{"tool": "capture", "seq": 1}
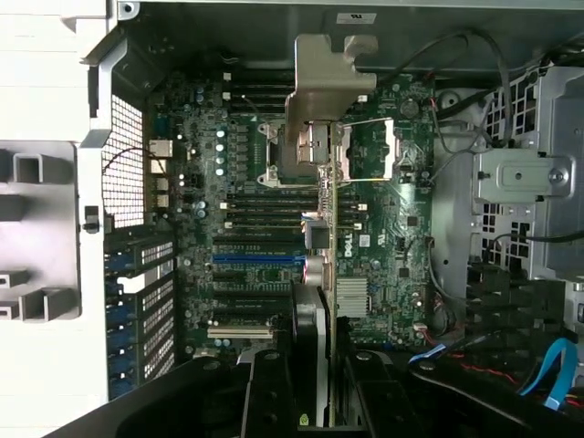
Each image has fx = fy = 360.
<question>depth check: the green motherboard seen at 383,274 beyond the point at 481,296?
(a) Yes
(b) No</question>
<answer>(a)</answer>
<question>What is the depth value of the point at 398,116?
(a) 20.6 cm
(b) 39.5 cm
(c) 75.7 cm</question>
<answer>(b)</answer>
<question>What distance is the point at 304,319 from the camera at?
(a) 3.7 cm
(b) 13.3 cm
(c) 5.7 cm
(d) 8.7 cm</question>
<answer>(b)</answer>
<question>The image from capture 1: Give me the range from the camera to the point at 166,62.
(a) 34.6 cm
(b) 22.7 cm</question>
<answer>(a)</answer>
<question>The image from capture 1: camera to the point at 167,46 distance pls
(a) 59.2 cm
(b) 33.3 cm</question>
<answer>(b)</answer>
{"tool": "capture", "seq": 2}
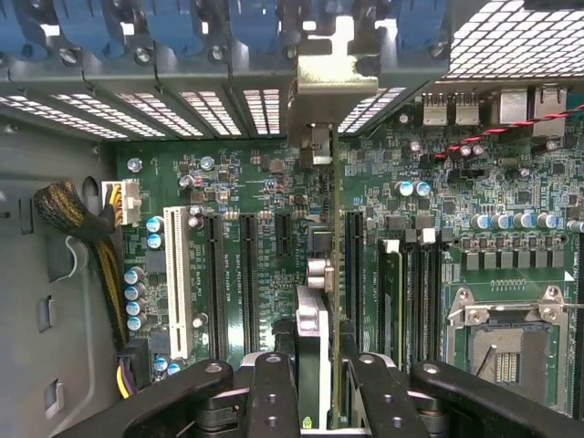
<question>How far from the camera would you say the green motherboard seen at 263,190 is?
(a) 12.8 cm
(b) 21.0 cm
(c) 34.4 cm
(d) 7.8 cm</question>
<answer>(b)</answer>
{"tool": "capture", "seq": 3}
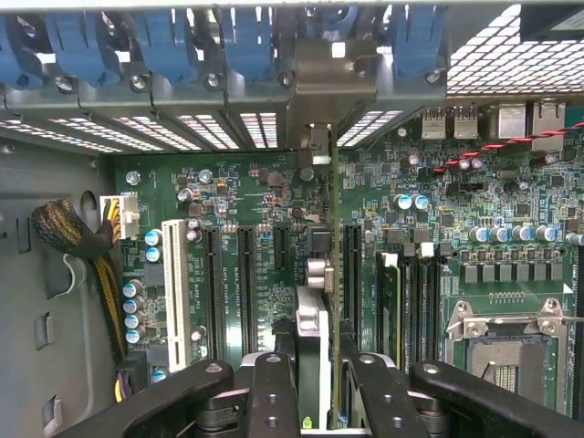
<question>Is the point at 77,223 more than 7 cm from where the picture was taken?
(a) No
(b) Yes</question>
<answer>(b)</answer>
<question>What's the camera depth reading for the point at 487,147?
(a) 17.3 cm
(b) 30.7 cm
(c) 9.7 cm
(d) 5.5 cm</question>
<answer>(a)</answer>
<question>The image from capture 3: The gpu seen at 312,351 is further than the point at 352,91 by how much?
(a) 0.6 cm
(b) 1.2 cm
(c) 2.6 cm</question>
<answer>(c)</answer>
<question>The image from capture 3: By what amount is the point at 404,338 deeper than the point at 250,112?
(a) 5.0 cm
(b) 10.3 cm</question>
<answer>(b)</answer>
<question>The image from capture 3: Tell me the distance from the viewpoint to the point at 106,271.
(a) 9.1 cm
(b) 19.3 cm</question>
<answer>(b)</answer>
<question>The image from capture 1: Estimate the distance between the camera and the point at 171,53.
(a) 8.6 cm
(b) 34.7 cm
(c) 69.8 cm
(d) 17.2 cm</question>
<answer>(b)</answer>
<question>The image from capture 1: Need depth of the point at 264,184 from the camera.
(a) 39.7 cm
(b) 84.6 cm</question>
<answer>(a)</answer>
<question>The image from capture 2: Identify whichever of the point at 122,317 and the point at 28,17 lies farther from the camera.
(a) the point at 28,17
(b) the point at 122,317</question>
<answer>(b)</answer>
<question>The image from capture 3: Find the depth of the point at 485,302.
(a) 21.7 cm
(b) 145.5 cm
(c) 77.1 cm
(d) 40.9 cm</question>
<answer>(a)</answer>
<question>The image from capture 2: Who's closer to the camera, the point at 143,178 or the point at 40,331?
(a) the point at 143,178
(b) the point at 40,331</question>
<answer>(b)</answer>
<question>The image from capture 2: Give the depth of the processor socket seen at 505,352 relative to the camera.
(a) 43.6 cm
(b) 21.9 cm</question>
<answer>(b)</answer>
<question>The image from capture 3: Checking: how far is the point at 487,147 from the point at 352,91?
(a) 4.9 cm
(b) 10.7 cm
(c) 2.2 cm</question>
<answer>(b)</answer>
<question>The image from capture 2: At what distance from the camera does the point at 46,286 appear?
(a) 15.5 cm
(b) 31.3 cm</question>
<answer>(a)</answer>
